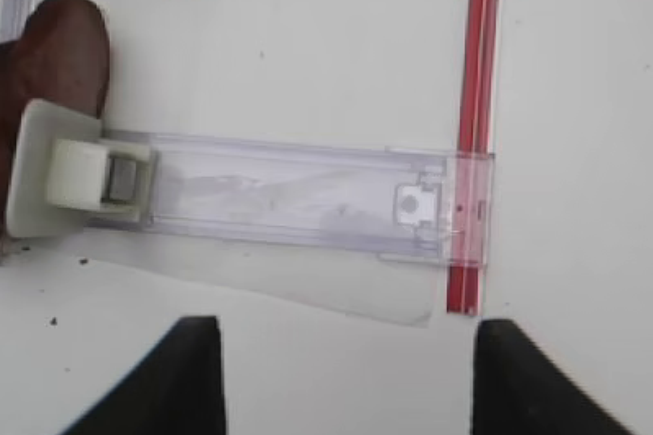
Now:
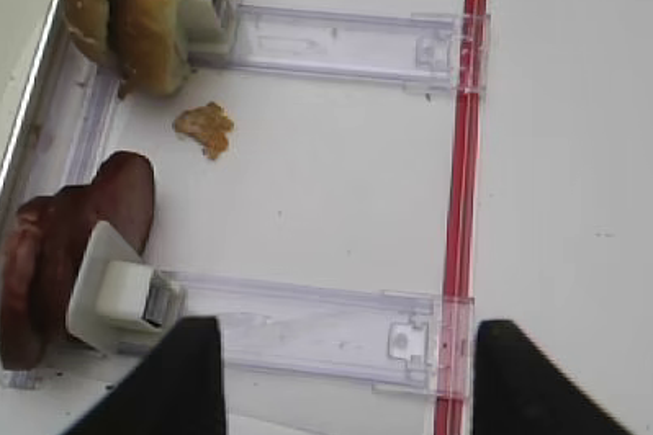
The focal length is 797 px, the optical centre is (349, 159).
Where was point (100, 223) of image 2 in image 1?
[32, 102]
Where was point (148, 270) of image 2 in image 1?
[102, 150]
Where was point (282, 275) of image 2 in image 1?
[269, 130]
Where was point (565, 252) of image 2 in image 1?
[605, 91]
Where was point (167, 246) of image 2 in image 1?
[130, 100]
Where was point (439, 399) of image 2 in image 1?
[453, 267]
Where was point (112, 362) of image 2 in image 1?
[84, 233]
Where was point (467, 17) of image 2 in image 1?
out of view
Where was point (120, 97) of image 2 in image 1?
out of view
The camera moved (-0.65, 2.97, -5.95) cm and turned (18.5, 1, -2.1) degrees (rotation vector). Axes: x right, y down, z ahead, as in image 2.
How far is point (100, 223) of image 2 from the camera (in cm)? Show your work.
In image 1: (32, 102)
Lens distortion: small
With the camera's turn undone = (32, 102) rotated by (-18.5, -1, 2.1) degrees = (4, 352)
Shift in y = 352 - 223 = 129 px
Pixels from centre = 352 - 159 = 193 px
Depth = (focal length * move down - pixels from centre * move ahead) / shift = (797 * 2.97 - 193 * (-5.95)) / 129 = (2367.09 - (-1148.35)) / 129 = 3515.44 / 129 = 27.3 cm
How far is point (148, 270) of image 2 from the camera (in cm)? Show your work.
In image 1: (102, 150)
Lens distortion: small
With the camera's turn undone = (102, 150) rotated by (-18.5, -1, 2.1) degrees = (70, 406)
Shift in y = 406 - 270 = 136 px
Pixels from centre = 406 - 159 = 247 px
Depth = (focal length * move down - pixels from centre * move ahead) / shift = (797 * 2.97 - 247 * (-5.95)) / 136 = (2367.09 - (-1469.65)) / 136 = 3836.74 / 136 = 28.2 cm
